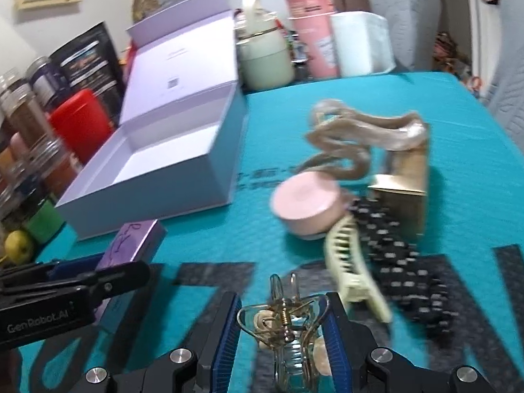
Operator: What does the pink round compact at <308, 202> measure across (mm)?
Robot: It measures about 48 mm.
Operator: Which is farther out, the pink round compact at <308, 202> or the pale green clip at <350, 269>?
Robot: The pink round compact is further.
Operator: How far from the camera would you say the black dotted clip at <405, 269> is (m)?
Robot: The camera is 0.154 m from the black dotted clip at <405, 269>.
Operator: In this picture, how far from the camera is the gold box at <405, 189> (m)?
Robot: Its depth is about 0.169 m.
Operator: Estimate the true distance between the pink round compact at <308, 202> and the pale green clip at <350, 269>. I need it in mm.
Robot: About 55 mm, straight-line.
